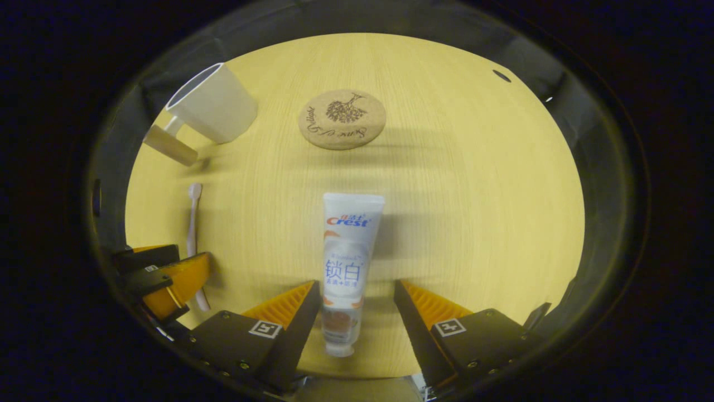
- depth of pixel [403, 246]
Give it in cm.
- Approx. 13.3 centimetres.
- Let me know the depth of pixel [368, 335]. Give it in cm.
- Approx. 11.9 centimetres.
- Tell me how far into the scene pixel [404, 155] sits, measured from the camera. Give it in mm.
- Approx. 147 millimetres.
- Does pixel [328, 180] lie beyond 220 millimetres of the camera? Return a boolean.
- False
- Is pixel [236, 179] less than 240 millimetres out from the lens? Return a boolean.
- True
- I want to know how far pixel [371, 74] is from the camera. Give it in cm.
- Approx. 17.1 centimetres.
